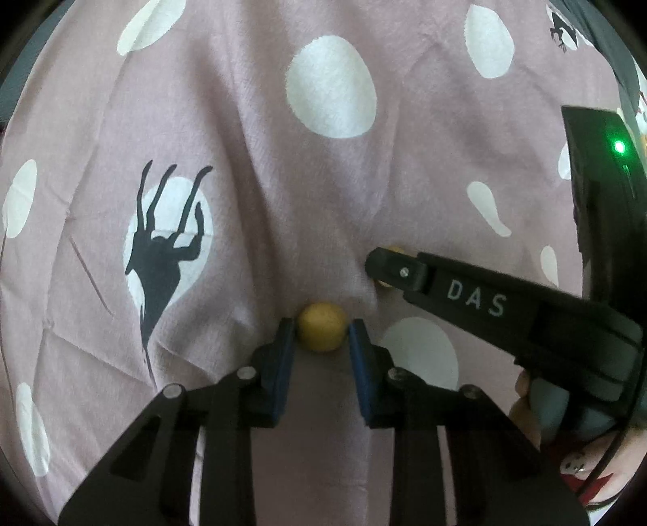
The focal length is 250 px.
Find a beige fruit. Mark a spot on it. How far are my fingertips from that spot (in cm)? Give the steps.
Where the fingertips would meet: pixel (323, 329), depth ≈ 13.1 cm
Beige fruit: pixel (322, 324), depth ≈ 11.6 cm
Forward = object depth - fingertip depth = 11.6 - 13.1 = -1.5 cm
Right of the fingertips ≈ 0.0 cm
Down from the fingertips ≈ -0.7 cm
Total distance = √(forward² + right² + down²) = √((-1.5)² + 0.0² + (-0.7)²) = 1.7 cm
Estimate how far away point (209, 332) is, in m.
0.080
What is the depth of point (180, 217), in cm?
8.8
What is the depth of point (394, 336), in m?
0.147
